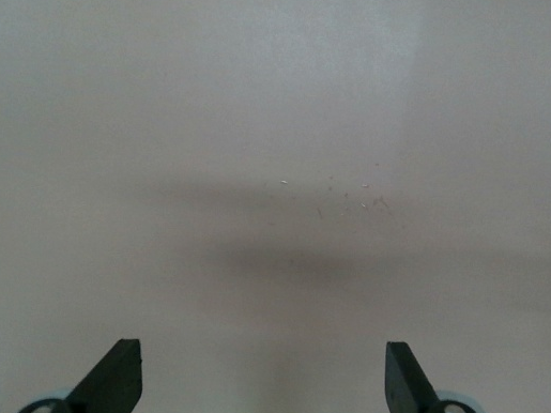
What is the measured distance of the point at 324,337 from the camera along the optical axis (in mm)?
617

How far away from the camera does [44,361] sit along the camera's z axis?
2.169 feet

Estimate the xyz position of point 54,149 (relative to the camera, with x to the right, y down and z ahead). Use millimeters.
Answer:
(-304, -79, 578)

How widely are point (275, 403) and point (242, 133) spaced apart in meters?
0.418

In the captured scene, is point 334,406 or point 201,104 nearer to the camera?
point 201,104

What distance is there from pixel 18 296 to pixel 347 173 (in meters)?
0.521

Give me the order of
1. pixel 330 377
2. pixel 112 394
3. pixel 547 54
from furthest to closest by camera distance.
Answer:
pixel 330 377 → pixel 547 54 → pixel 112 394

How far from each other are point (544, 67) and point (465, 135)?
126mm

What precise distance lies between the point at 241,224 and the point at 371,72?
268mm

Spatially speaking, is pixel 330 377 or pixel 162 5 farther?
pixel 330 377

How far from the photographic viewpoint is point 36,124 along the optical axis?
22.47 inches

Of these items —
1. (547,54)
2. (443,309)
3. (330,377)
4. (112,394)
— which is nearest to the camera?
(112,394)

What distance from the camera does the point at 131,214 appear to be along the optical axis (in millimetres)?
593

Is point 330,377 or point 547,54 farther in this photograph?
point 330,377

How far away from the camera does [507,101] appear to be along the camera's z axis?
519 mm

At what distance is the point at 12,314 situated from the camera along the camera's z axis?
25.39 inches

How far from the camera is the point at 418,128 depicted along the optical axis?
53.6 centimetres

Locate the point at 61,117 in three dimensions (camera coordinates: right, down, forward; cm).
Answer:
(-28.9, -12.1, 56.6)

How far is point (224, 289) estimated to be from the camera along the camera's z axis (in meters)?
0.610

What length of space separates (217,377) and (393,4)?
22.94 inches

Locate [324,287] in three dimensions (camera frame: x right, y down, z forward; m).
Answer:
(0.071, 0.116, 0.598)

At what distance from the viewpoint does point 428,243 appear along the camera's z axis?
572mm

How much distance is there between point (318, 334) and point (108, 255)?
1.074ft
